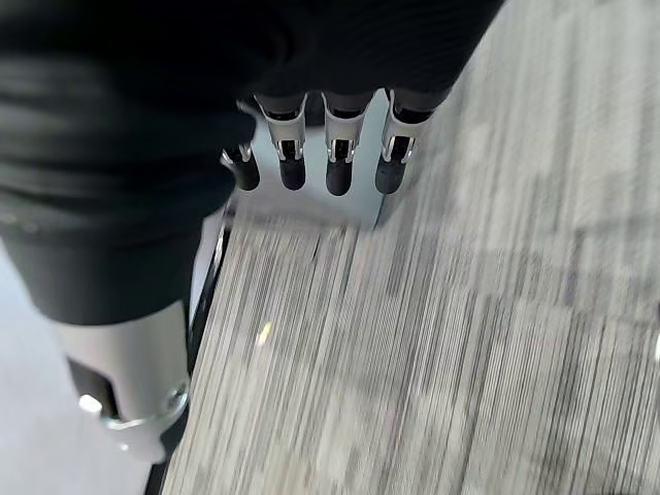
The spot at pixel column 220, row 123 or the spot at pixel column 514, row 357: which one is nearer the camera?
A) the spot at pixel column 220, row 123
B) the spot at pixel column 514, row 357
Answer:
A
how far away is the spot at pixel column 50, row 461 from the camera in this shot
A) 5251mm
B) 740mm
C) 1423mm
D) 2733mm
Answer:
B
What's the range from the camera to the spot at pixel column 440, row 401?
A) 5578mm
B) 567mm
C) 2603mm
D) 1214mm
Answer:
B
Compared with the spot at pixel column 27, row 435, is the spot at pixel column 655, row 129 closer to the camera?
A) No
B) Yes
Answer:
B
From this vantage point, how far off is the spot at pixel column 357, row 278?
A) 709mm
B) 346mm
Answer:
A
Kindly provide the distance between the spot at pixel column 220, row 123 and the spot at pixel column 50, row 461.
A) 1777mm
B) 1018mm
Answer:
B
